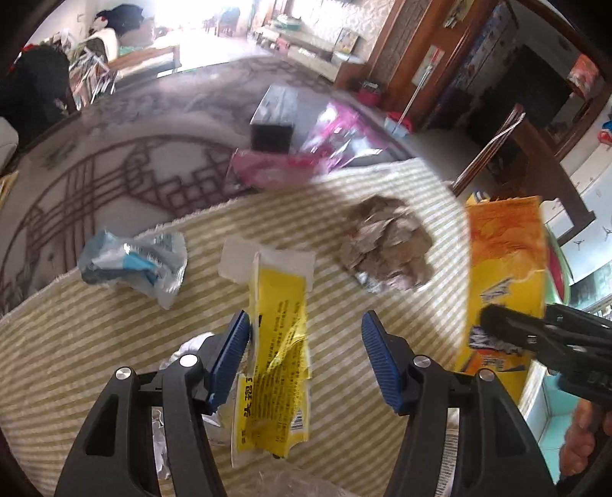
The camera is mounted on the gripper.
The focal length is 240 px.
[INFO] depth of the point at x=191, y=280: 16.4 cm
[INFO] the point at x=323, y=386 camera distance: 15.3 cm
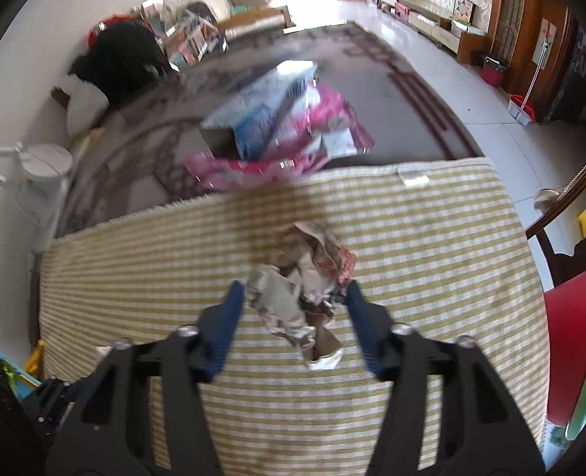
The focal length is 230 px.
[INFO] depth of the point at x=482, y=129: 100.0 cm
[INFO] the point at x=159, y=84 camera distance: 39.0 cm
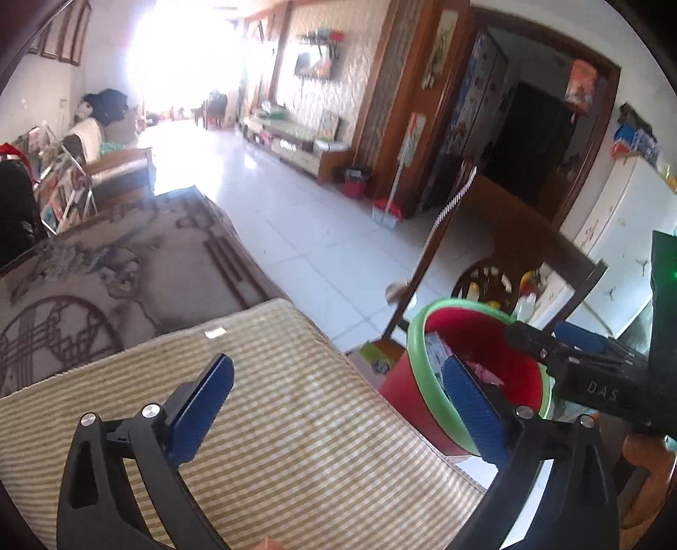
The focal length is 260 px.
[INFO] depth of the point at x=173, y=212: 46.4 cm
[INFO] the point at x=277, y=138 camera distance: 267.3 cm
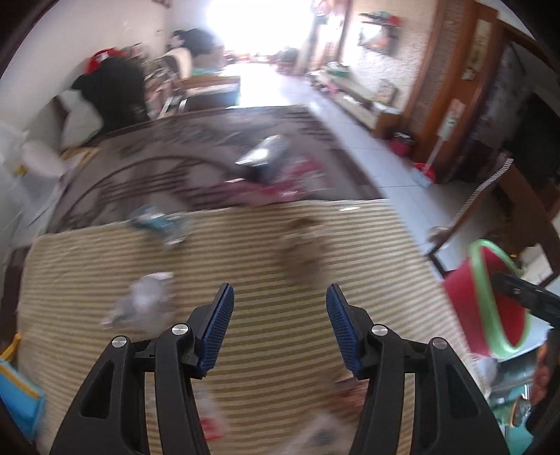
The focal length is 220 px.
[INFO] depth of the point at x=195, y=335: 7.6 cm
[INFO] the point at x=211, y=143 camera distance: 42.5 cm
